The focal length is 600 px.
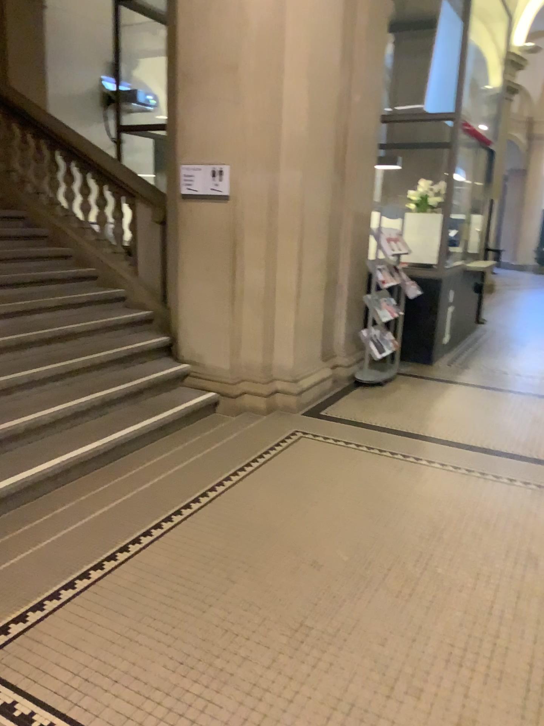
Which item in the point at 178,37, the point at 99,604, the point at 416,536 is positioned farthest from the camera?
the point at 178,37

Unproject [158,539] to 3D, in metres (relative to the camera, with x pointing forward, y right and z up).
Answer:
(2.77, -0.52, -0.85)

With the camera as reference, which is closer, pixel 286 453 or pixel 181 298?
pixel 286 453

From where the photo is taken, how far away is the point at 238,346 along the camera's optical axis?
4625 millimetres

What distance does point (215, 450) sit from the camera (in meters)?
3.83

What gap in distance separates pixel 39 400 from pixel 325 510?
1.88m

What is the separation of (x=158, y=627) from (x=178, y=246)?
2.98 metres

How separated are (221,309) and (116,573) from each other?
95.3 inches

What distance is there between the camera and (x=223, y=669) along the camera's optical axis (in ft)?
6.56

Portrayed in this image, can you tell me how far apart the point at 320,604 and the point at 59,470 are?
1680mm

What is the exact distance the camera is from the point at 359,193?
4887 mm

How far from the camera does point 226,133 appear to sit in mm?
4270

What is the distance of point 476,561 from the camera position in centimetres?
271

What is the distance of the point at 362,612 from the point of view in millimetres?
2332

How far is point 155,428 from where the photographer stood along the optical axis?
4.00m

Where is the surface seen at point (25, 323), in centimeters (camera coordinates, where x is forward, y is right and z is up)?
(423, -174, 22)

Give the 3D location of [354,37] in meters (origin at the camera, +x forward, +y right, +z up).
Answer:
(4.52, 0.63, 2.41)

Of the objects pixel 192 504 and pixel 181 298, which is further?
pixel 181 298

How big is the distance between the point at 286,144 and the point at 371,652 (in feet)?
11.1

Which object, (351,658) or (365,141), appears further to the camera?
(365,141)

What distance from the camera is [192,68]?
421 centimetres

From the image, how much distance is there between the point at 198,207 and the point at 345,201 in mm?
1251

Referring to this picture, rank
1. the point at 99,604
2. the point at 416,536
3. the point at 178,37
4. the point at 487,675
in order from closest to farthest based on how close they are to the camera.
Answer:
the point at 487,675
the point at 99,604
the point at 416,536
the point at 178,37
